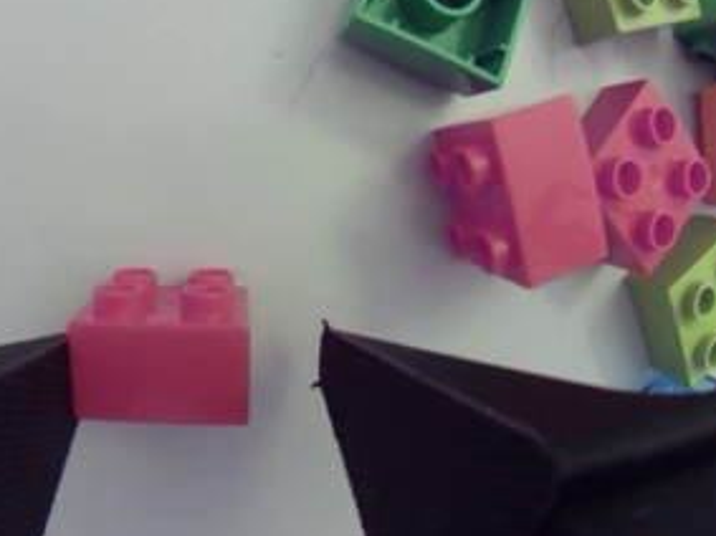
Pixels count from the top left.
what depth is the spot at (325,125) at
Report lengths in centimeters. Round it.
It's roughly 12 centimeters from the lens.

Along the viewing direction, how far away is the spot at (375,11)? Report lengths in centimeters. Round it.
Depth: 11 centimeters.

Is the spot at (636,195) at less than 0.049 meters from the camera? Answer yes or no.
No.

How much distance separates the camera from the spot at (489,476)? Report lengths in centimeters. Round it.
Depth: 6 centimeters.

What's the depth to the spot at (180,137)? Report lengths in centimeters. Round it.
The depth is 11 centimeters.

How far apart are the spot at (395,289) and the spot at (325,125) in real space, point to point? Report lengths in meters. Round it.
~0.04 meters

